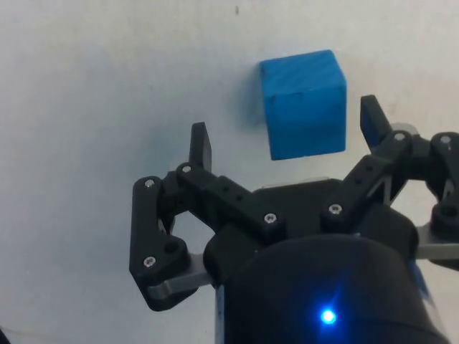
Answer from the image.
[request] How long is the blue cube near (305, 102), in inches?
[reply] 2.7
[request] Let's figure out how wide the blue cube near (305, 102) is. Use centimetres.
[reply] 4.9
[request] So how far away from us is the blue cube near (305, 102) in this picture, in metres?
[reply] 0.261
